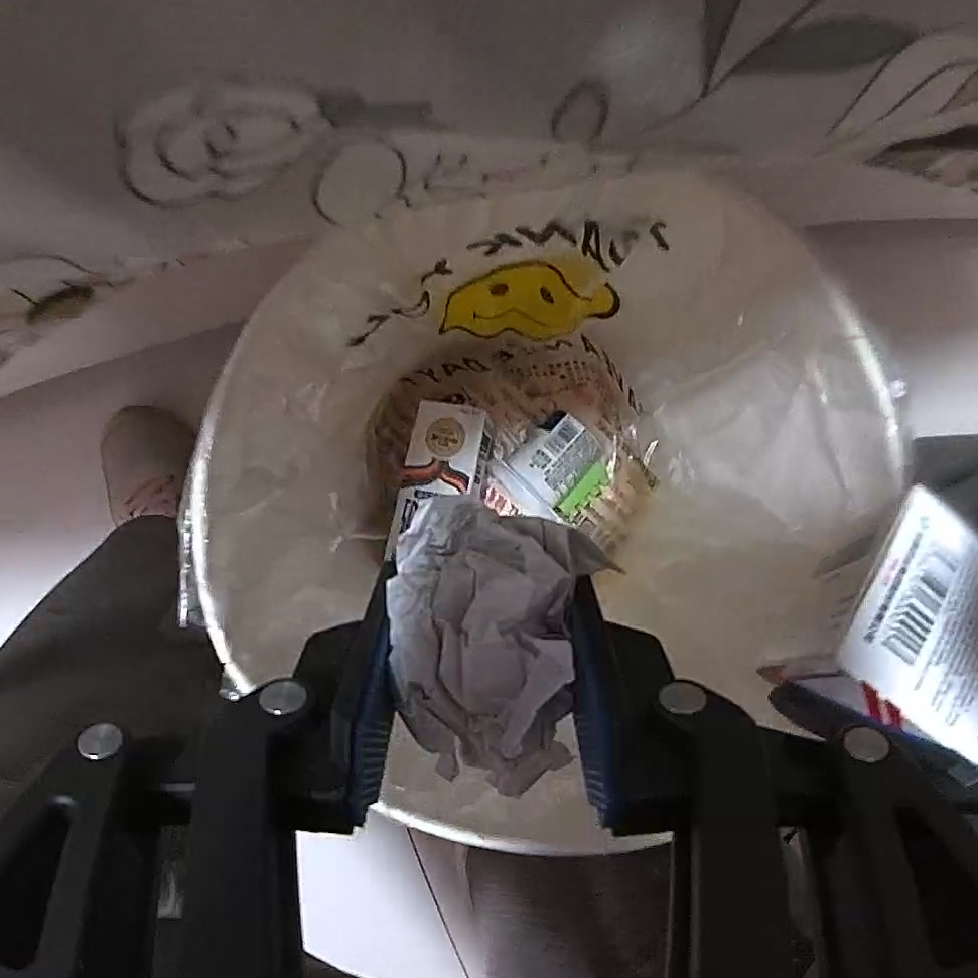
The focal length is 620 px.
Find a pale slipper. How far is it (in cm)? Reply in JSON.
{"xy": [146, 457], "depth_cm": 40.0}
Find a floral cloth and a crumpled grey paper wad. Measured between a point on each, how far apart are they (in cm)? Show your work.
Floral cloth: at (282, 14), depth ≈ 4.7 cm
Crumpled grey paper wad: at (483, 649), depth ≈ 9.0 cm
Gap across the image ≈ 7.5 cm
Depth gap = 9.0 - 4.7 = 4.3 cm
Total distance = √(gap across the image² + depth gap²) = √(7.5² + 4.3²) = 8.6 cm
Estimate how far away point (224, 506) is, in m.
0.183
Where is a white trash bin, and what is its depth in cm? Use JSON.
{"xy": [786, 407], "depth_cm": 24.8}
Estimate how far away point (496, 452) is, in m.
0.417
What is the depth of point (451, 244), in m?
0.244
